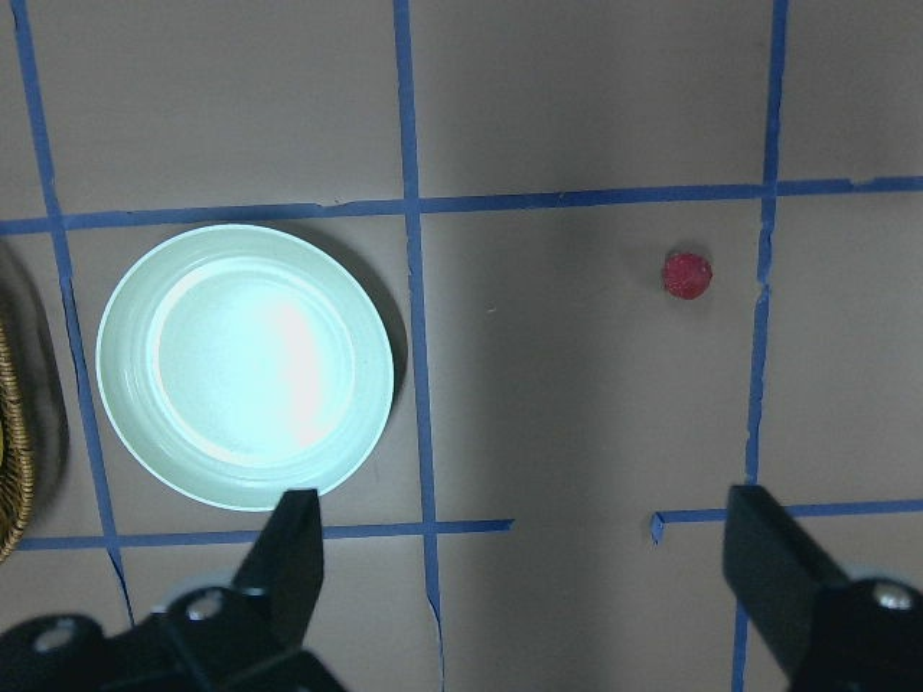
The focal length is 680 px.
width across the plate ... 19.9cm.
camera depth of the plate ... 47.1cm.
